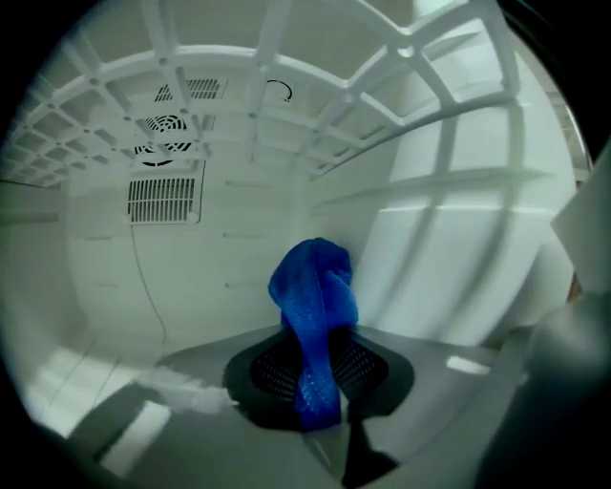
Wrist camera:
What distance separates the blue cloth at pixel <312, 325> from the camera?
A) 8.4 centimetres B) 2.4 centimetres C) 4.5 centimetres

A)

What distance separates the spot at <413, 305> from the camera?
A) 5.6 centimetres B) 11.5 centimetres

A)

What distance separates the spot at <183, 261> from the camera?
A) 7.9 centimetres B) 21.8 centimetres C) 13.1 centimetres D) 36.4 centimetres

C)

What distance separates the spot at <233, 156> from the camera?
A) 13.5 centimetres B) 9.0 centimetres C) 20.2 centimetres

A)

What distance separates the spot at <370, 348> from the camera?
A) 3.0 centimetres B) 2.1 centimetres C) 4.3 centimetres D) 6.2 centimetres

D)

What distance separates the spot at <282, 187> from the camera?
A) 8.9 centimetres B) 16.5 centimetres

B)

